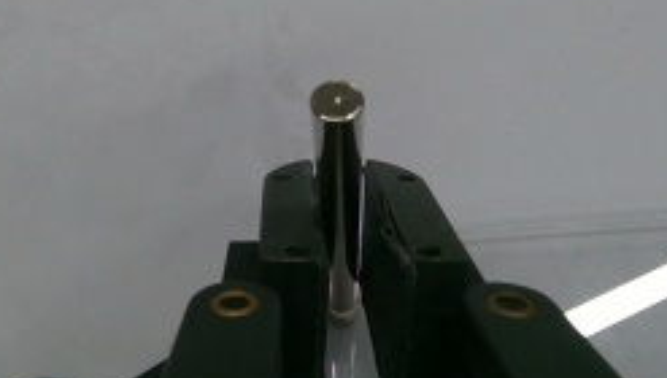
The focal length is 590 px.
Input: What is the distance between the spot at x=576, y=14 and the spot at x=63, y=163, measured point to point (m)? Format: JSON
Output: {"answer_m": 0.147}
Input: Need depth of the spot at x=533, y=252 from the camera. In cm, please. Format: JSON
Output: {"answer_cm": 13.4}
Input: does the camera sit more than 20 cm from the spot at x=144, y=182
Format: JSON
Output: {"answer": false}
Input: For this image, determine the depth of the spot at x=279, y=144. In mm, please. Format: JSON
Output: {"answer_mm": 150}
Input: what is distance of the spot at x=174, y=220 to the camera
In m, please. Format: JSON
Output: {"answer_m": 0.139}
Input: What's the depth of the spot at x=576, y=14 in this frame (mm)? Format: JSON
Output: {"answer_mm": 170}
